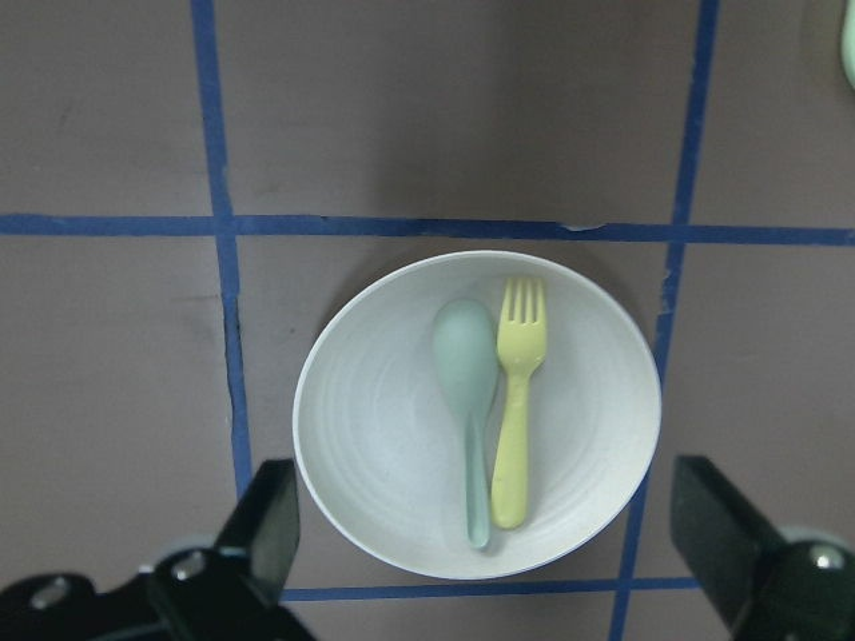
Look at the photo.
### How far is the fork seen at (521, 341) displaced sideways from the gripper fingers?
right: 2.9 cm

### How much farther forward along the gripper's axis is the fork seen at (521, 341) than the fingertips?
17.5 cm

### How far must the end effector move forward until its tips are level with the grey-green spoon seen at (464, 330)?
18.3 cm

